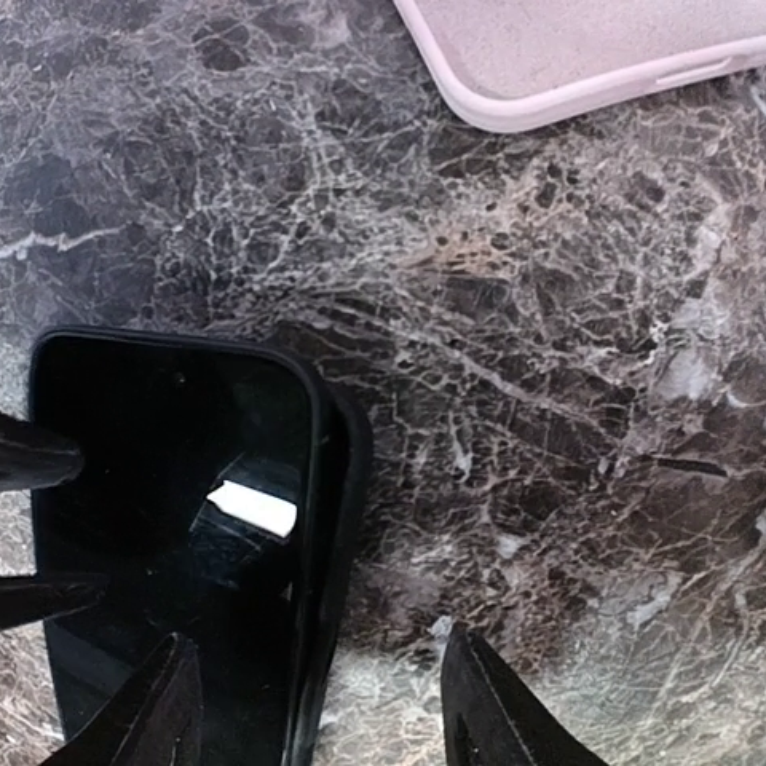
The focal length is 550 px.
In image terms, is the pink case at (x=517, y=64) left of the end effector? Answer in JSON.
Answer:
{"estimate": false}
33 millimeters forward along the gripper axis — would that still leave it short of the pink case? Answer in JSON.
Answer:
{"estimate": true}
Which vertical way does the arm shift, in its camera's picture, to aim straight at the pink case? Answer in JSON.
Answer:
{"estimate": "up"}
